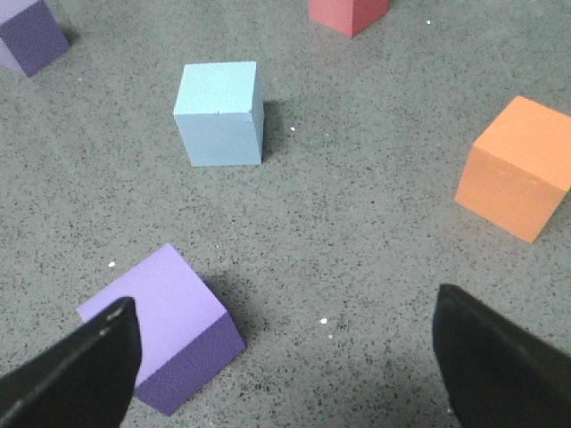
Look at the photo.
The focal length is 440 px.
Input: From the point at (26, 342), how far is the orange cube at (515, 168) (centimetres)? No need to be exact. Use a full sentence.
Output: As the crow flies, the point at (26, 342) to the orange cube at (515, 168) is 34 centimeters.
Input: Could you estimate how far the orange cube at (515, 168) is from the camera (centimetres)? No need to be exact. Use a full sentence.
Output: The z-distance from the camera to the orange cube at (515, 168) is 27 centimeters.
Input: In this picture, how far from the camera is the point at (65, 239) (centimetres)? No need to be exact. Use a full sentence.
Output: Measured from the camera, the point at (65, 239) is 35 centimeters away.
Input: From the camera, how far is the purple cube at (165, 325) (centimetres)? No need to be exact. Tell me briefly.
Output: The purple cube at (165, 325) sits 23 centimeters from the camera.
Input: From this vantage point, how far off is the point at (317, 62) (centimetres)? No need to be exact. Use a full sentence.
Output: The photo places the point at (317, 62) at a depth of 45 centimeters.
